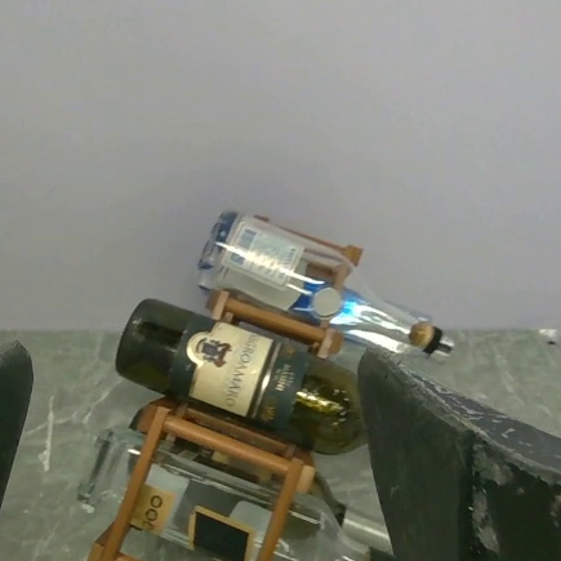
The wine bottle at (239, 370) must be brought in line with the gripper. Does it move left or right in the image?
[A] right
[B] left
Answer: B
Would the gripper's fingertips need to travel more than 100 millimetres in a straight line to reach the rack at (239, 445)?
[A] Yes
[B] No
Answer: A
